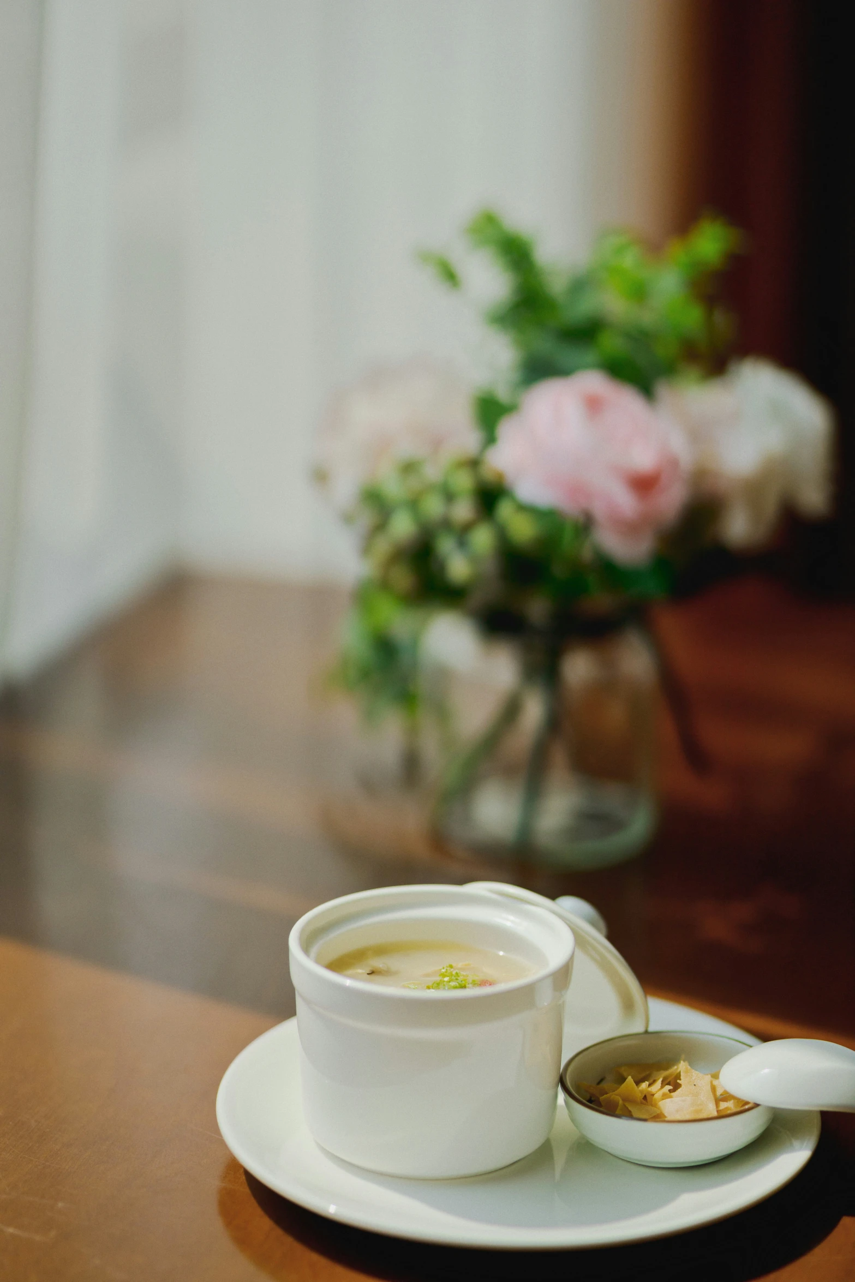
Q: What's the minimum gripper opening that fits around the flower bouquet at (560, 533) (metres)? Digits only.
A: 0.25
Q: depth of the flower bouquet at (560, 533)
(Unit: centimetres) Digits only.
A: 89
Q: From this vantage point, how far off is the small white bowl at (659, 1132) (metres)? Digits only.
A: 0.61
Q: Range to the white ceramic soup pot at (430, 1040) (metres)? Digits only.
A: 0.60
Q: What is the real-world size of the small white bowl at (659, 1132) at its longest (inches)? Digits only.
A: 3
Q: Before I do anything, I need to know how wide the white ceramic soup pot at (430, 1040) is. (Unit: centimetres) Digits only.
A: 9
